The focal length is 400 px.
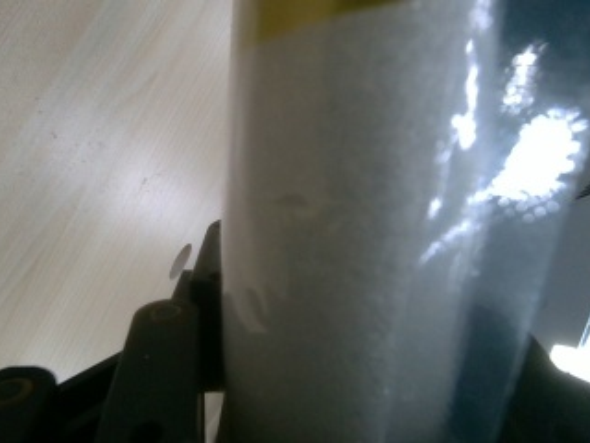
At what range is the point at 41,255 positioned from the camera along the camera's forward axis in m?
0.190

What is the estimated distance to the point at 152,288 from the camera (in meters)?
0.319

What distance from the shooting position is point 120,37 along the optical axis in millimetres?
189

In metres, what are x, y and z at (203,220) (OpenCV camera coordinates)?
(-0.082, -0.001, 0.354)

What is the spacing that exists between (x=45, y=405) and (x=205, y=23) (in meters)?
0.242

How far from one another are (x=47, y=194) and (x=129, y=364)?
6.13 inches

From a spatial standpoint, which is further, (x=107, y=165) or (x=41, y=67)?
(x=107, y=165)

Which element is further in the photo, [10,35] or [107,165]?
[107,165]

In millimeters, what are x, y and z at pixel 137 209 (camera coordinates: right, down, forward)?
(-103, -8, 254)

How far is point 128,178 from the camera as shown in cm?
23.1

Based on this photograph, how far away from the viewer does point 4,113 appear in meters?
0.148

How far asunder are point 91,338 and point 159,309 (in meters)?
0.231

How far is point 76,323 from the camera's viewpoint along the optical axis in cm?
24.1

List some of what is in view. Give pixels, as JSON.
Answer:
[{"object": "bag", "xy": [353, 229]}]

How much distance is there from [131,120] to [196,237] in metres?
0.154

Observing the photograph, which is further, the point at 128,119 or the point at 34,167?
the point at 128,119

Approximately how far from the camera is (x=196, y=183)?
0.317 meters

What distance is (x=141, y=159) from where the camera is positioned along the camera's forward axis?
0.237m
